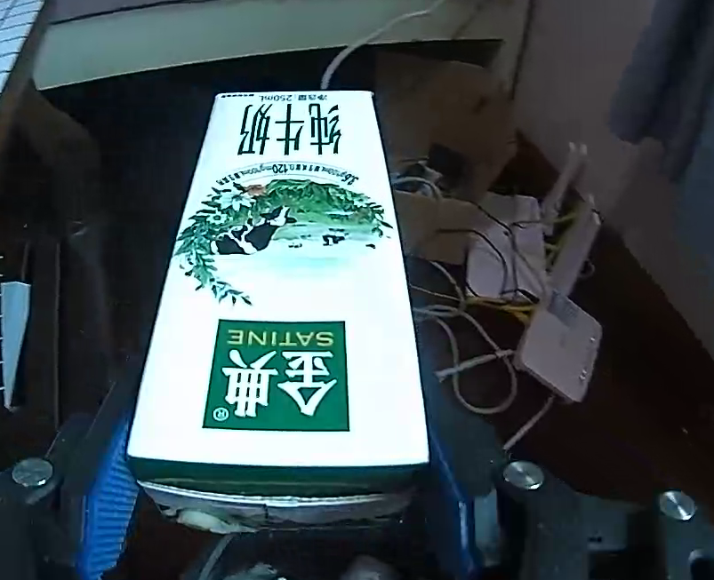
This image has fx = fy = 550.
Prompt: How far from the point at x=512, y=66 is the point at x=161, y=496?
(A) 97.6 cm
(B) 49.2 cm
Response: A

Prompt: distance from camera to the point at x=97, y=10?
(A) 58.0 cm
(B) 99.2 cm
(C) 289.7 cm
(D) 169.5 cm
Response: A

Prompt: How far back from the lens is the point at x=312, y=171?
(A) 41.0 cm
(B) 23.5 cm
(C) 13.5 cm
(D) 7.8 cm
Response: C

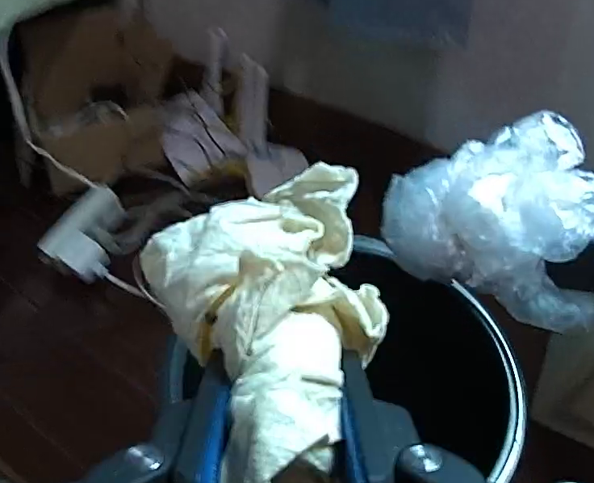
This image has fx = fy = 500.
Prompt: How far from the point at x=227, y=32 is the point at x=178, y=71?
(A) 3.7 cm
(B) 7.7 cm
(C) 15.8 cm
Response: C

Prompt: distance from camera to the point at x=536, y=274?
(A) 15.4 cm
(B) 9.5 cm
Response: A

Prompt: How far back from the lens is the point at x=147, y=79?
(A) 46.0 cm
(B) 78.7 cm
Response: B

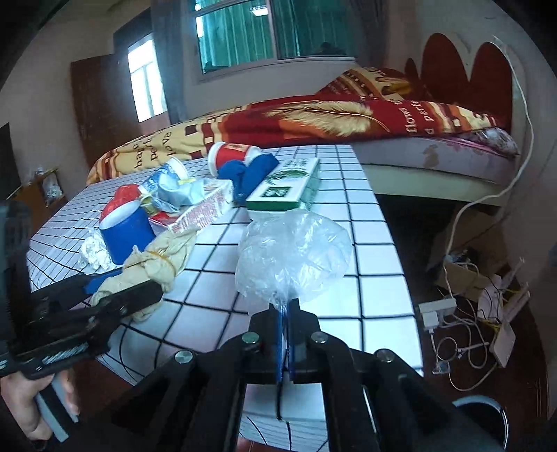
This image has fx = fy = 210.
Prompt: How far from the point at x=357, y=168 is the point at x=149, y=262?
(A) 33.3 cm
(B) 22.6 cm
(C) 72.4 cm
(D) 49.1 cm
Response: A

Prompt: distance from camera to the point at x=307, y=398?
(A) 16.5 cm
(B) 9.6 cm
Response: B

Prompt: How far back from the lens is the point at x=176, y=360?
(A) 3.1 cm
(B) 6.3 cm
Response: B

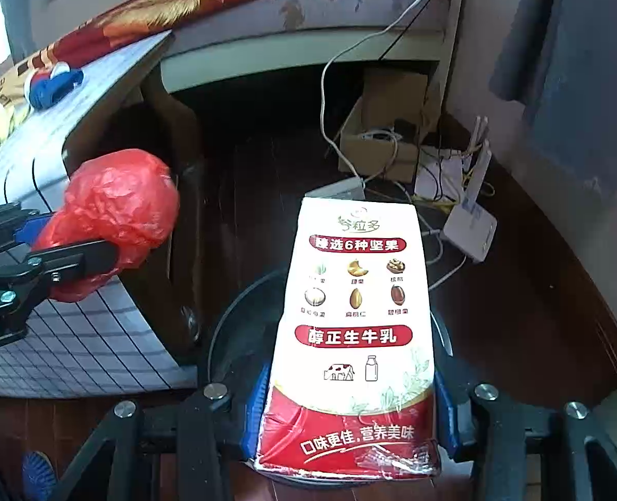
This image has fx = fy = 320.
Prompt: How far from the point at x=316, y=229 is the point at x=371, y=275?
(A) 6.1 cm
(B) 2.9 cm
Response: B

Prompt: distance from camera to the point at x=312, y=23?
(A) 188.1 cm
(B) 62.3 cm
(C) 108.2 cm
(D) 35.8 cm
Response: B

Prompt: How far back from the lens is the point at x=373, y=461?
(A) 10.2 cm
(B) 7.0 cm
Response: B

